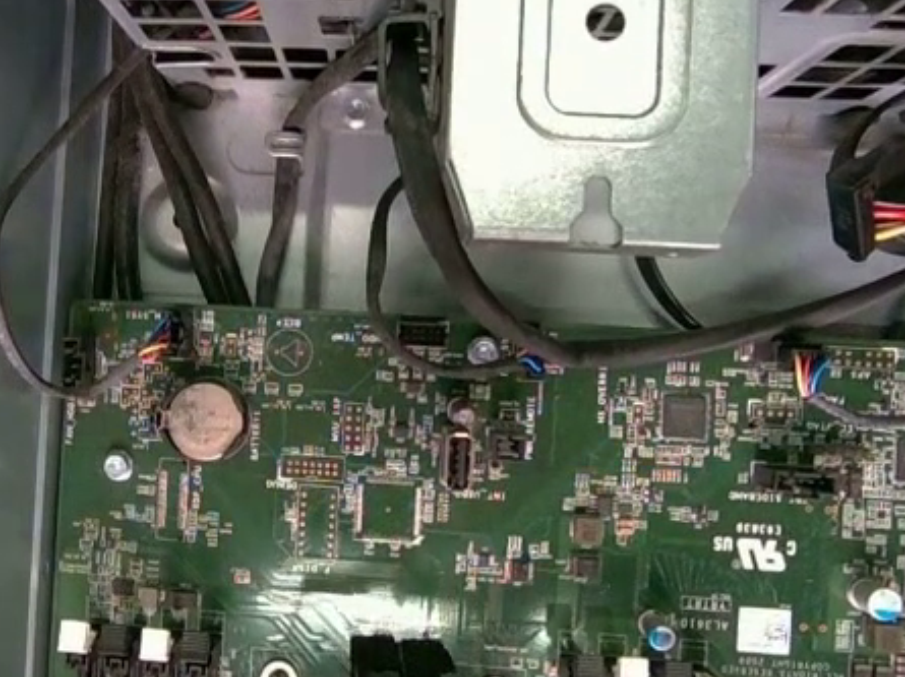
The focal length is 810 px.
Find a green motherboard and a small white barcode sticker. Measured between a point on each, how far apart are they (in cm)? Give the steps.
Green motherboard: pixel (299, 503), depth ≈ 21.1 cm
Small white barcode sticker: pixel (761, 631), depth ≈ 20.2 cm
Offset in the image plane ≈ 12.1 cm
Depth offset = 21.1 − 20.2 = 0.9 cm
Distance = √(offset in the image plane² + depth offset²) = √(12.1² + 0.9²) = 12.1 cm
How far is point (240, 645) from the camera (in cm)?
21.1
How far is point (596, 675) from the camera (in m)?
0.193
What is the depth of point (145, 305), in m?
0.215
